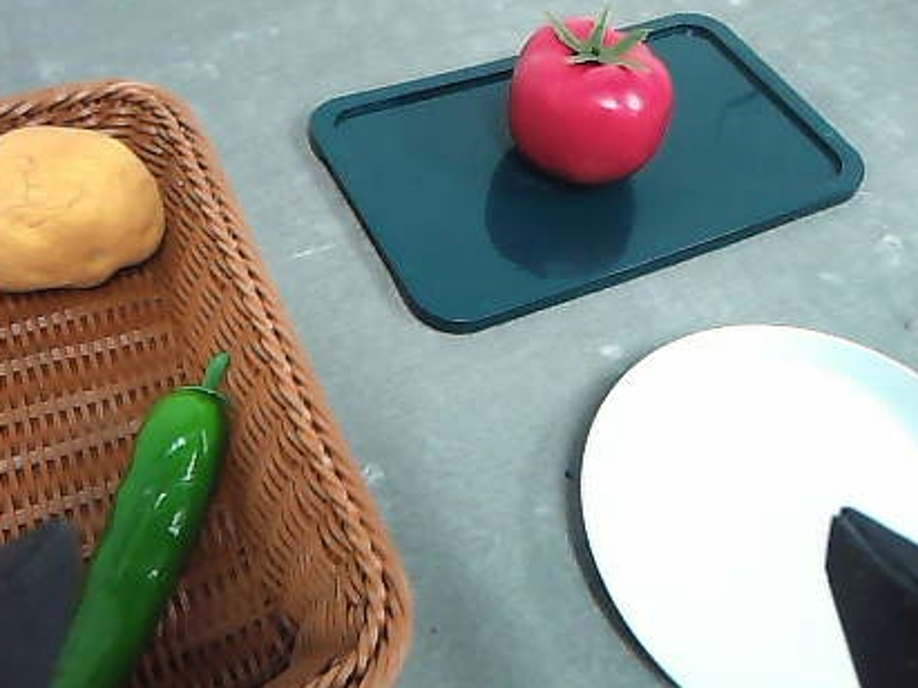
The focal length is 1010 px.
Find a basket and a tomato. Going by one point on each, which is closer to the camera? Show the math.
Basket: at (284, 430), depth ≈ 35.5 cm
Tomato: at (590, 106), depth ≈ 47.9 cm
Compare the depths: 35.5 < 47.9
Closer to the camera: basket
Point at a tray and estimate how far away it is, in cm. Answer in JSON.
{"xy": [706, 186], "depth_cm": 53.6}
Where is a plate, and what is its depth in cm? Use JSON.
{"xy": [798, 519], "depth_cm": 41.0}
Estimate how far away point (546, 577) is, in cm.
38.8
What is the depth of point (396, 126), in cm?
54.4
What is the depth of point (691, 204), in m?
0.526
